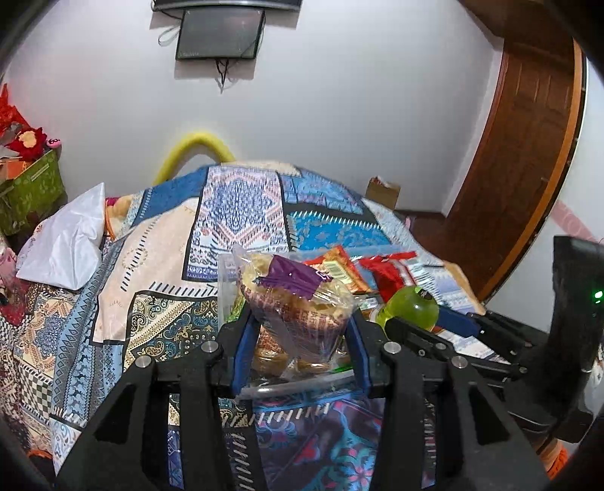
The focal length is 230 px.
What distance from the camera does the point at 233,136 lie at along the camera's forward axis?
1.122m

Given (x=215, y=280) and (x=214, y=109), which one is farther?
(x=214, y=109)

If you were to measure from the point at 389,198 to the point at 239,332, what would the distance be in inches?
53.13

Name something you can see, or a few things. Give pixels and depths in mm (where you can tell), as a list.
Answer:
- wrapped cupcake [298, 306]: 104 mm
- wooden door [529, 151]
- white pillow [68, 242]

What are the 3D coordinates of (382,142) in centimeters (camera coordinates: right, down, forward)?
(53.4, -67.4, 138.1)

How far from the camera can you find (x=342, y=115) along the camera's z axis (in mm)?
1200

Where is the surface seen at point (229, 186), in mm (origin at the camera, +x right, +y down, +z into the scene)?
(-147, -115, 444)

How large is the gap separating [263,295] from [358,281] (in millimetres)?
151

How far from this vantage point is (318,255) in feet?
0.941

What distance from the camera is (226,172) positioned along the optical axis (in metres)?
0.486

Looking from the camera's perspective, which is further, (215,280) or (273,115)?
(273,115)

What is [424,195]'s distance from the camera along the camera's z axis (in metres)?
1.814

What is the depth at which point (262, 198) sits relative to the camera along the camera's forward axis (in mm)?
450

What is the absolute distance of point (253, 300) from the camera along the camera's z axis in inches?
4.20

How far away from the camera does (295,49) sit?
88.2 cm

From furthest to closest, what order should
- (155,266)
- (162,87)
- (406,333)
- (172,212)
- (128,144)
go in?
(128,144), (162,87), (172,212), (155,266), (406,333)

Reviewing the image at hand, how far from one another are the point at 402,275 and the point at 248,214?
0.959 ft

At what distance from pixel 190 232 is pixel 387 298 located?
0.314 m
